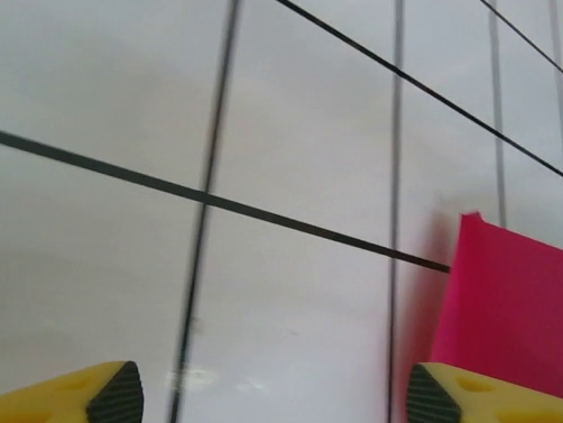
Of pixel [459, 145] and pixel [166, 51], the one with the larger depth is pixel [459, 145].
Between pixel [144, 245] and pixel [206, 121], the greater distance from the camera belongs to pixel [206, 121].
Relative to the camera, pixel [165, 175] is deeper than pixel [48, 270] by 27mm.
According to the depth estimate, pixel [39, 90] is 131mm from the camera.
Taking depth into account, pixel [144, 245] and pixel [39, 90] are 56mm apart.
